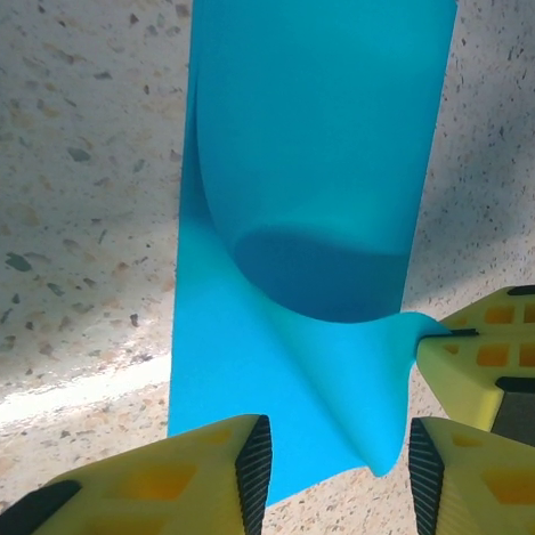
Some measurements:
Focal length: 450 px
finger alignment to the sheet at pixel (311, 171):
left: 0.01 metres; up: 0.04 metres
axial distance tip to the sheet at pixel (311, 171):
0.07 metres
